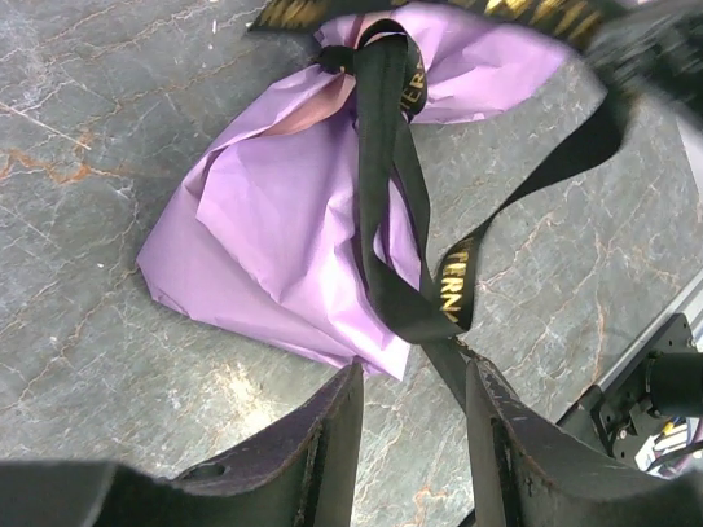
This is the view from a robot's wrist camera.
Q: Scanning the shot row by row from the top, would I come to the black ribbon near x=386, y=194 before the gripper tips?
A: yes
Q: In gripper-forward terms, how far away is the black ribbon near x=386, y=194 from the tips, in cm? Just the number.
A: 12.9
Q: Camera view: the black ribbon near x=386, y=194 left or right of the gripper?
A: left
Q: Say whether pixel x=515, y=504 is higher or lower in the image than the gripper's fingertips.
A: lower
